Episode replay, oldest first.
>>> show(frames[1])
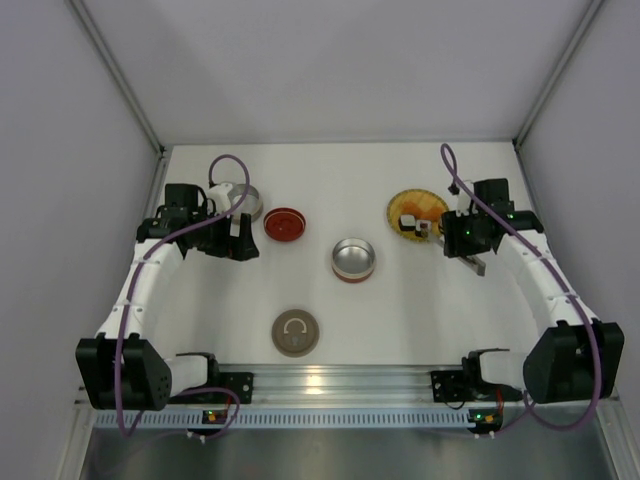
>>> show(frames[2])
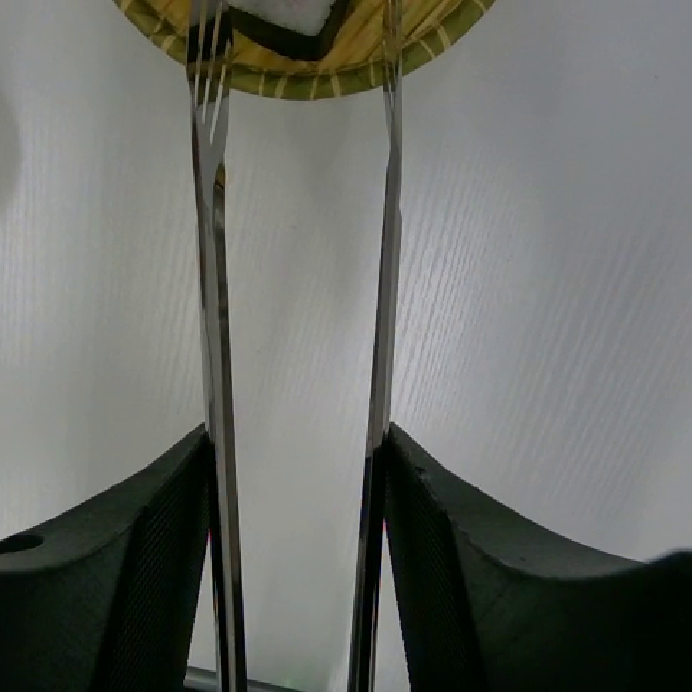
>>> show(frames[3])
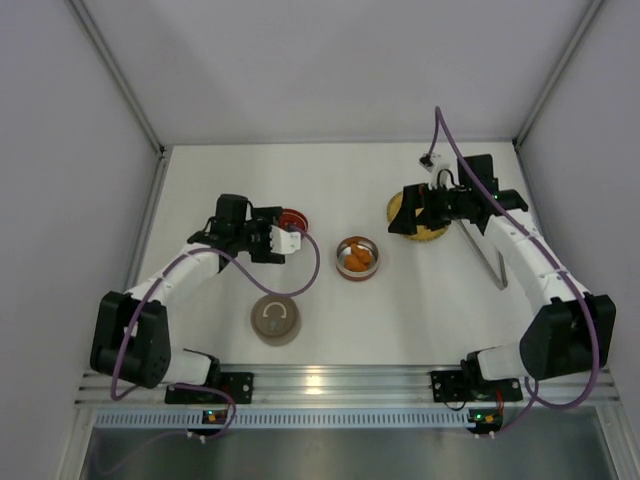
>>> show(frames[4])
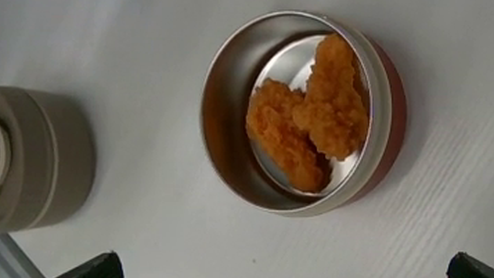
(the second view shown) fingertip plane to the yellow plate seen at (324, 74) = 0.14 m
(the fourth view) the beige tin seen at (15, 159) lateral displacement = left: 0.20 m
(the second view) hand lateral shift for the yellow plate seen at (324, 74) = right: 0.01 m
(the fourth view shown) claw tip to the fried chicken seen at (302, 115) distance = 0.16 m
